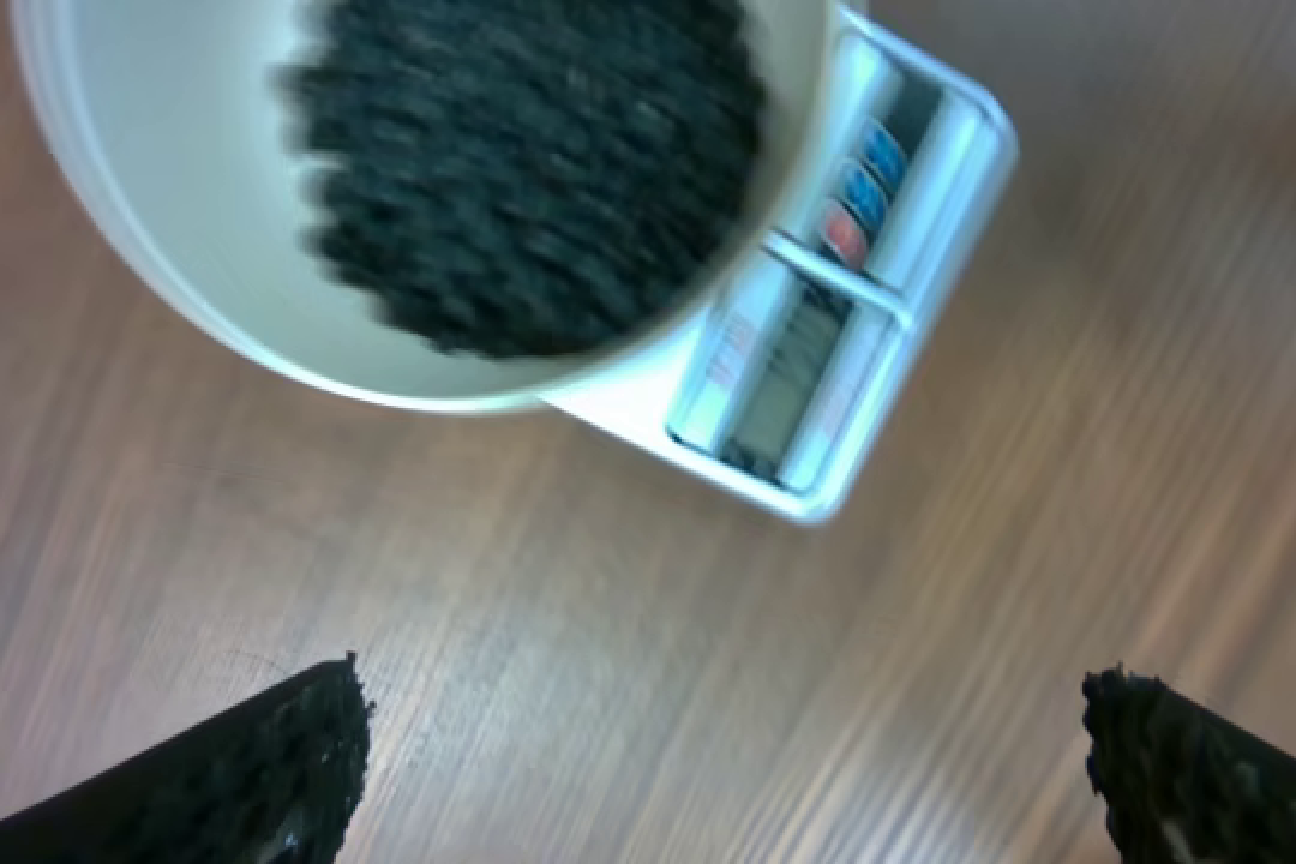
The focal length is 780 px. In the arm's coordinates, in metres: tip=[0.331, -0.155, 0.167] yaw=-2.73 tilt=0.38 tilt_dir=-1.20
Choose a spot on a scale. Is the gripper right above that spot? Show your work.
Scale: pixel (752, 399)
Where the gripper would land: (734, 492)
Gap right in the picture ≈ 0.006 m
Gap up in the picture ≈ 0.033 m
Picture right, in the arm's axes = (cos(yaw), sin(yaw)) = (cos(-2.73), sin(-2.73)) = (-0.916, -0.400)
Picture up, in the arm's axes = (-sin(yaw), cos(yaw)) = (0.400, -0.916)
Move = gap right × picture right + gap up × picture up = 0.006 × (-0.916, -0.400) + 0.033 × (0.400, -0.916) = (0.008, -0.033) m
Goal = tip + move = (0.331, -0.155) + (0.008, -0.033) = (0.339, -0.188) m
Distance to move = √(0.008² + (-0.033)²) = 0.034 m
Lined up (within 0.02 m)? 0.034 ≥ 0.02, so no
